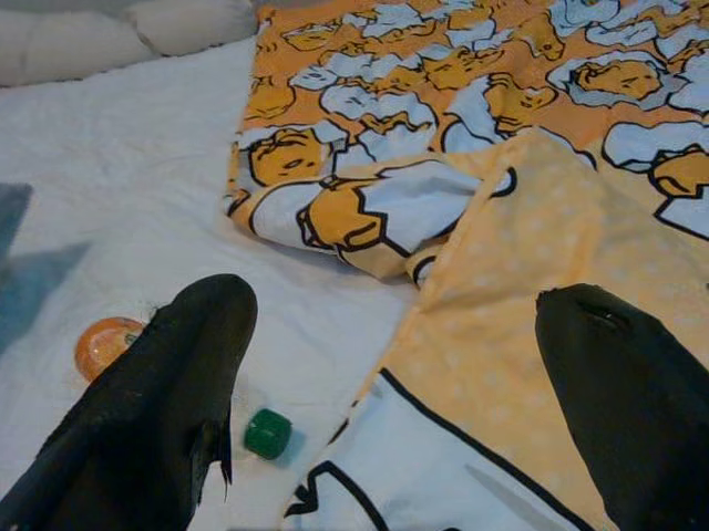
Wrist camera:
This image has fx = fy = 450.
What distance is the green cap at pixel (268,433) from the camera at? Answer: The depth is 295 mm.
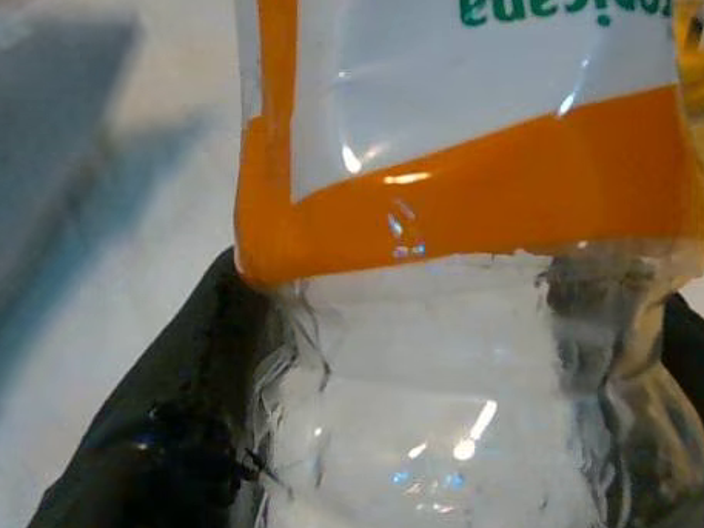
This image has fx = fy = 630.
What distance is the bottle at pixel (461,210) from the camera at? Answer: The depth is 58 mm.
